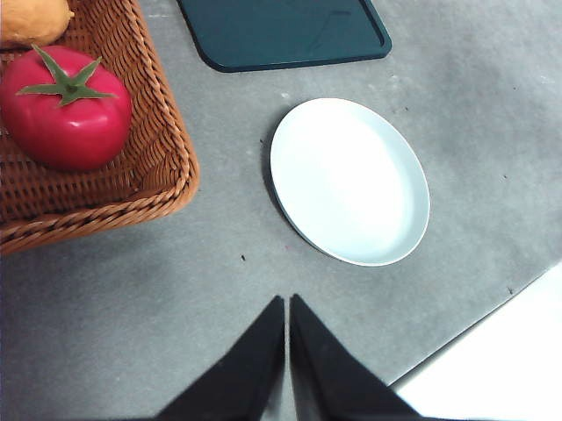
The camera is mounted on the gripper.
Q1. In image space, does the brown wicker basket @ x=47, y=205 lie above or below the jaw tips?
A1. above

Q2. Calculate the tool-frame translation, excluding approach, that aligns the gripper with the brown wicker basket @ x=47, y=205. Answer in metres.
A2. left by 0.175 m / down by 0.027 m

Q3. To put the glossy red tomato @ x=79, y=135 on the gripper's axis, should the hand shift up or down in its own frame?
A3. up

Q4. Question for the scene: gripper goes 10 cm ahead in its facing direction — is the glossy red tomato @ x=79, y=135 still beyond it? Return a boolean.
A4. true

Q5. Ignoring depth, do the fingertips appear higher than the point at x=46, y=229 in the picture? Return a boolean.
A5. false

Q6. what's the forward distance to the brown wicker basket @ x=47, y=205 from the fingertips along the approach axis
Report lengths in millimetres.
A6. roughly 169 mm

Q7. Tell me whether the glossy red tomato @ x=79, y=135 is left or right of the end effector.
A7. left

